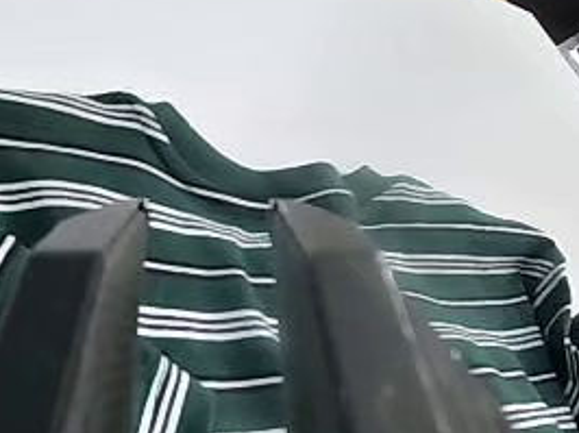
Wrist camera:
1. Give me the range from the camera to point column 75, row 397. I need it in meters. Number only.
0.060
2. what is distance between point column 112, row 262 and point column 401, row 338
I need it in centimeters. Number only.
3.2
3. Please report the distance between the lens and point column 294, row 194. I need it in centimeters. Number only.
25.4
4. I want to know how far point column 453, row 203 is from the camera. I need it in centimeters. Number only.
32.1
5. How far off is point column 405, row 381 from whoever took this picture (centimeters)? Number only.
6.6
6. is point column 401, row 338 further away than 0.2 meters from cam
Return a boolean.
False
